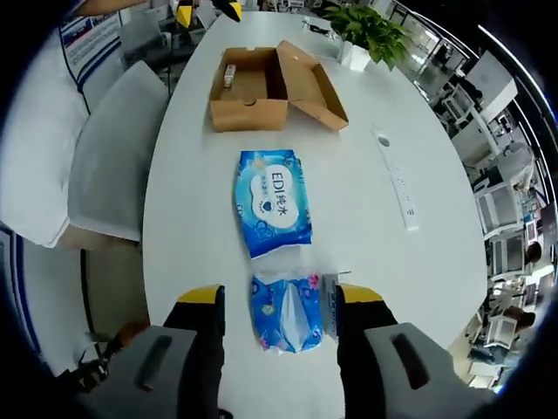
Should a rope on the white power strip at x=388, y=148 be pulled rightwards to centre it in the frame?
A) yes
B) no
B

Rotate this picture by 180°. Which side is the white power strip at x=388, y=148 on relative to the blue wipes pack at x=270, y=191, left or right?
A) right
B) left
B

